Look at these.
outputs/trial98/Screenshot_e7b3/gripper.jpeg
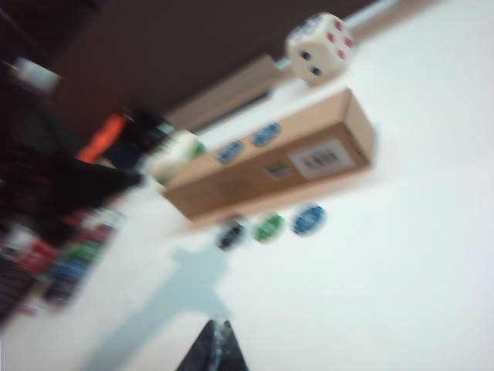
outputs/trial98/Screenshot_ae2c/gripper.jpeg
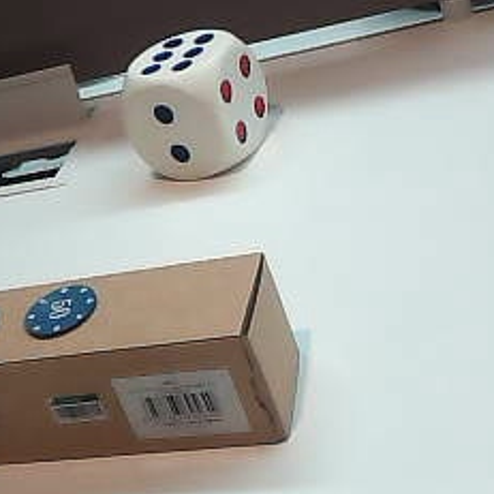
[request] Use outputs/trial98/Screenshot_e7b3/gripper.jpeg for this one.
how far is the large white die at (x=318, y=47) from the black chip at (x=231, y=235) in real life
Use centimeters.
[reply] Somewhere around 33.3 cm.
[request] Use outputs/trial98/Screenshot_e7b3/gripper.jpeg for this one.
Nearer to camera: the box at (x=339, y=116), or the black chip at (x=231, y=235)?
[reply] The box is closer.
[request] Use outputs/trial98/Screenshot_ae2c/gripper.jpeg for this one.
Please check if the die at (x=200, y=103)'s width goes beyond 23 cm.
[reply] Nope.
